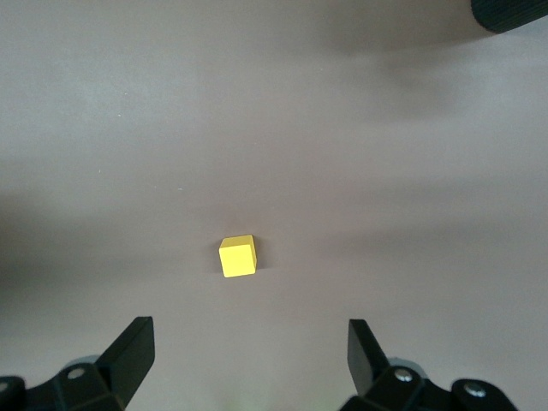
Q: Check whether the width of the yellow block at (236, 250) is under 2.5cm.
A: no
